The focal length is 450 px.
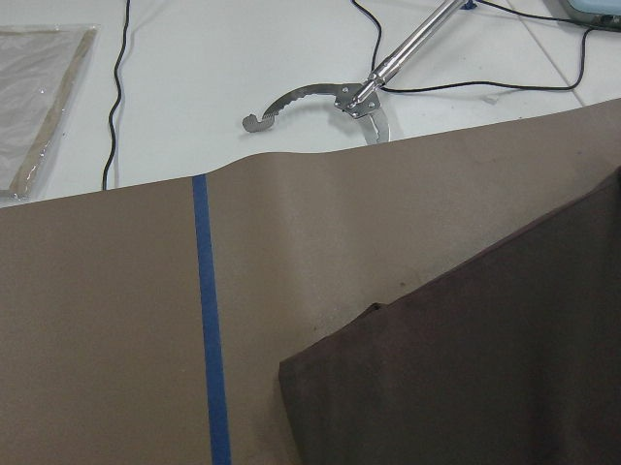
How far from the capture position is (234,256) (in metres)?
0.30

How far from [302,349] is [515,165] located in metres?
0.20

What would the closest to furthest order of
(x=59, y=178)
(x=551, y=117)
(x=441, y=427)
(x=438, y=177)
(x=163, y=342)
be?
(x=441, y=427) → (x=163, y=342) → (x=438, y=177) → (x=551, y=117) → (x=59, y=178)

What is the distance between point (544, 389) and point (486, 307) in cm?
5.3

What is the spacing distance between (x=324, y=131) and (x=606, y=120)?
0.853 feet

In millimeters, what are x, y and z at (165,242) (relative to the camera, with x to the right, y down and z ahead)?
(-98, 6, 305)

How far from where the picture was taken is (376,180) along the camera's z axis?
1.066 ft

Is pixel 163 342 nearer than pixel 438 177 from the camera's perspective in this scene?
Yes

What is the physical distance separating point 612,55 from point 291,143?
1.327 feet

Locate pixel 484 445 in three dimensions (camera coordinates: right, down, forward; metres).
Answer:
(0.091, 0.110, 0.235)

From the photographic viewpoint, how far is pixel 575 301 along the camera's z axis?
27.4 centimetres

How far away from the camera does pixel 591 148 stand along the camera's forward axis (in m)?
0.33

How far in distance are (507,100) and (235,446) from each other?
0.46 metres

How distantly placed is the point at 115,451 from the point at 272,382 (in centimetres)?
9.0

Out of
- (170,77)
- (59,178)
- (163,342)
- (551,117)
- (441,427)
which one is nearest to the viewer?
(441,427)

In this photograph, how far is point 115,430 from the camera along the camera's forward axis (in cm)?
24.5

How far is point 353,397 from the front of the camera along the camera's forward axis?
24.2cm

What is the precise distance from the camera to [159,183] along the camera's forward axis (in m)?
0.33

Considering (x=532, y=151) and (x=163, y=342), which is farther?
(x=532, y=151)

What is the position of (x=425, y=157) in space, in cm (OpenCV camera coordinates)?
(8.5, -5.7, 33.4)

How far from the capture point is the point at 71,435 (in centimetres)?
24.4

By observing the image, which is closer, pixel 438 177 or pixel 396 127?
pixel 438 177

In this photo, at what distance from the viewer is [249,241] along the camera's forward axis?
0.992ft
